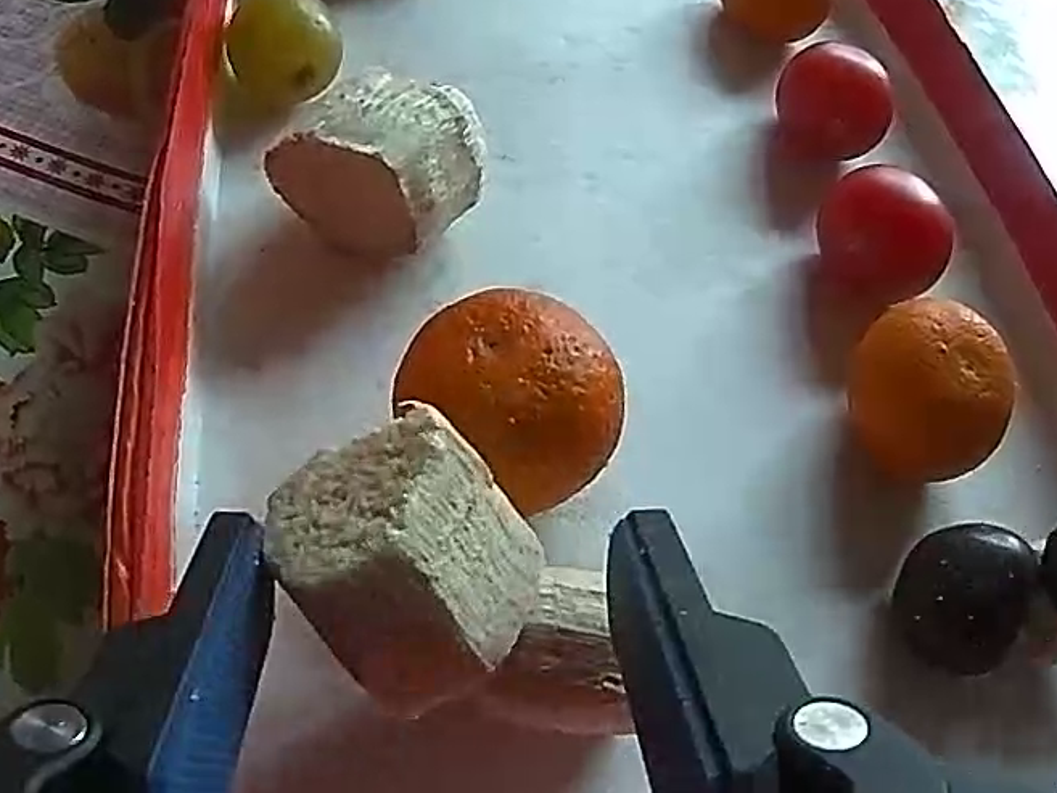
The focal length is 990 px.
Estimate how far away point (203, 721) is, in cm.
8.6
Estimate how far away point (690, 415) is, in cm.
18.6
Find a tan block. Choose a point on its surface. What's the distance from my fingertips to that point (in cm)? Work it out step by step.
Where the fingertips would meet: at (433, 541), depth: about 13.1 cm
Tan block: at (407, 579), depth: about 10.7 cm
Forward = object depth - fingertip depth = 10.7 - 13.1 = -2.4 cm
Right of the fingertips: about -0.3 cm
Down from the fingertips: about -0.2 cm
Straight-line distance = sqrt(forward^2 + right^2 + down^2) = sqrt((-2.4)^2 + (-0.3)^2 + (-0.2)^2) = 2.4 cm
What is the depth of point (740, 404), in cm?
19.1
